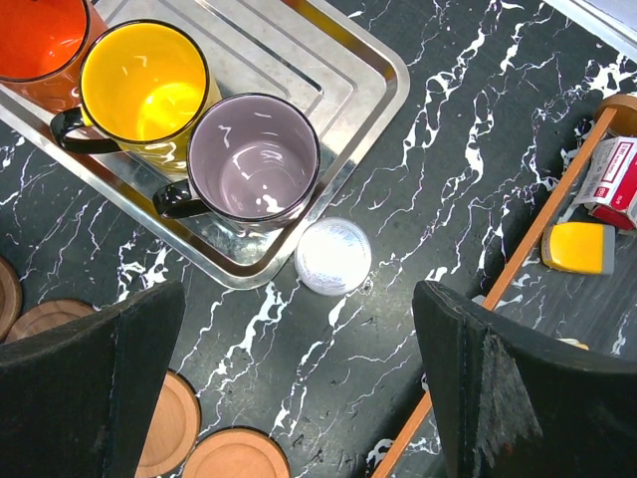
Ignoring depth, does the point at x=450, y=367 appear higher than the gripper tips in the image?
No.
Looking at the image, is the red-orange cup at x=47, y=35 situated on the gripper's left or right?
Left.
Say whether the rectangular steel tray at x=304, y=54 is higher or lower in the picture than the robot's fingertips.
In the picture, the rectangular steel tray at x=304, y=54 appears higher than the robot's fingertips.
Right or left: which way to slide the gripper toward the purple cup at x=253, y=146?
Left, that's it.
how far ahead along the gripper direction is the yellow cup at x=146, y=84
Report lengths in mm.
Approximately 226mm.
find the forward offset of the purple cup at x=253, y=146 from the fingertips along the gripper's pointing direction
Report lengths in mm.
It's 192mm.
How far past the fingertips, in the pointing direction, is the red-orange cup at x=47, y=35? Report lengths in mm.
Still 252mm.
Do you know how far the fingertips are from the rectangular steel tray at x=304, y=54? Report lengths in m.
The rectangular steel tray at x=304, y=54 is 0.284m away.
